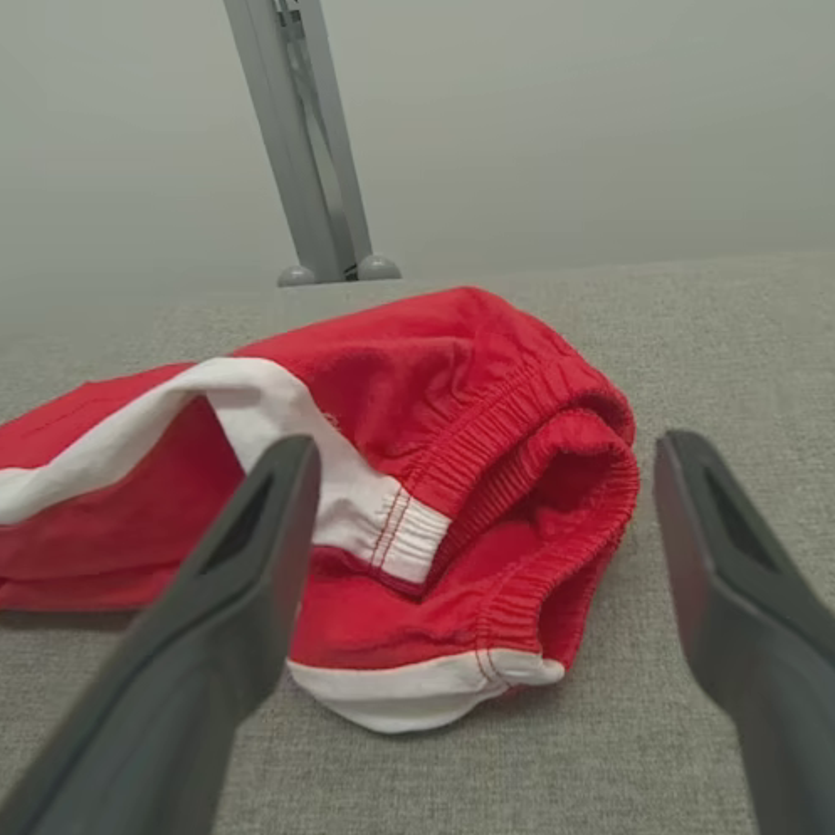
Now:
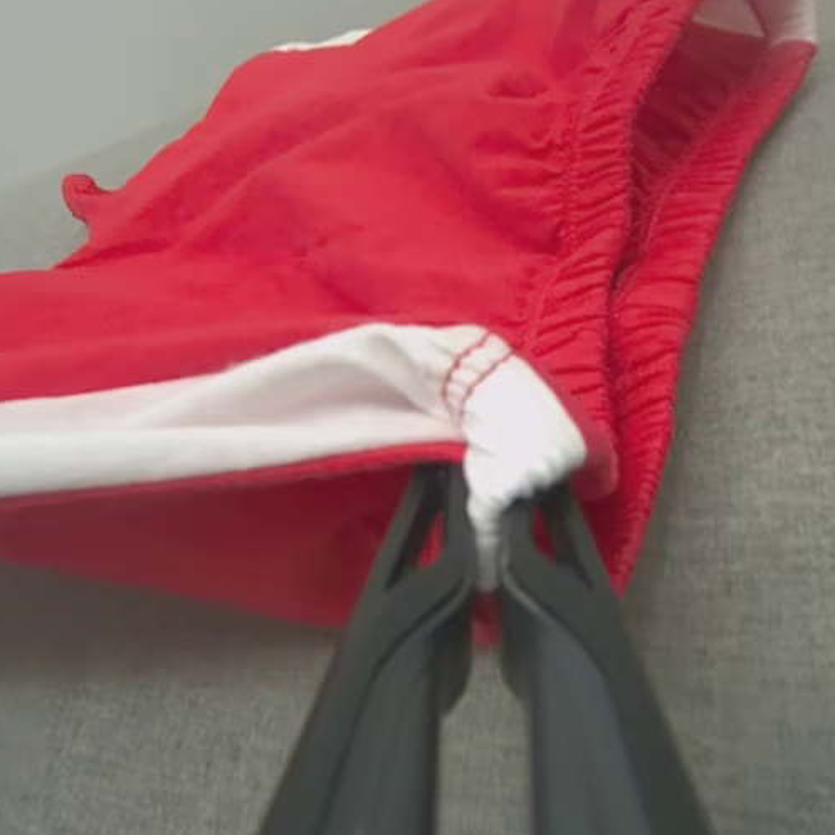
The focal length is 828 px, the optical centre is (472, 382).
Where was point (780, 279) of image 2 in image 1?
hidden
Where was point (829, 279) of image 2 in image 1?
hidden
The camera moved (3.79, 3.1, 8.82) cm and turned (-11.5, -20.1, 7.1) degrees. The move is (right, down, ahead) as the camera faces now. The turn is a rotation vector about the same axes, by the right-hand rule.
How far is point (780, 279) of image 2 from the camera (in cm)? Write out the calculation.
In image 1: hidden, so can't triangulate
Depth ≈ 16.2 cm
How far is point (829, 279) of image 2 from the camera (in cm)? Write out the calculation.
In image 1: hidden, so can't triangulate
Depth ≈ 15.7 cm
